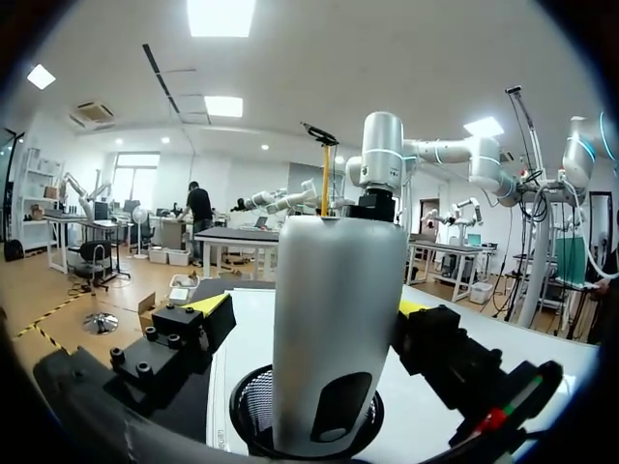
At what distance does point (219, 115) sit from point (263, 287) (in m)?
3.357

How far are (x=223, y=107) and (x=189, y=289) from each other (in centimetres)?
264.2

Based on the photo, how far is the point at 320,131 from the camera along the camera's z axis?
1.458 m

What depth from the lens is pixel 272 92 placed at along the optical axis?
2.283 m

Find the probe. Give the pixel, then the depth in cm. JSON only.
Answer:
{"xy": [339, 319], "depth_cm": 6.9}

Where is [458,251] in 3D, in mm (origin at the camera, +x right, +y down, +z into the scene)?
(2060, 357, 2240)

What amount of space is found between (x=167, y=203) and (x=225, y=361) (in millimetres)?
5272

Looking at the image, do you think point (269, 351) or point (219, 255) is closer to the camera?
point (269, 351)

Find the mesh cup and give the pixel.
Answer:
(254,406)

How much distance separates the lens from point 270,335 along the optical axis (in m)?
0.302

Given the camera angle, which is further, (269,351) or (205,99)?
(205,99)

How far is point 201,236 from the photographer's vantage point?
1435mm

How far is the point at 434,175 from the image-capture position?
16.654ft

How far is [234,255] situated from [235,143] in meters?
2.430

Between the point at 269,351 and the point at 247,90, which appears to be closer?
the point at 269,351

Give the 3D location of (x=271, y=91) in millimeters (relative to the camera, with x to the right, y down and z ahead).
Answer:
(-495, -1785, 2260)

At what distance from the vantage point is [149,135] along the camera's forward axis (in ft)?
10.149

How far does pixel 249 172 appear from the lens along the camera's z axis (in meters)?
4.754

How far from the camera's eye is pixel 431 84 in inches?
63.08
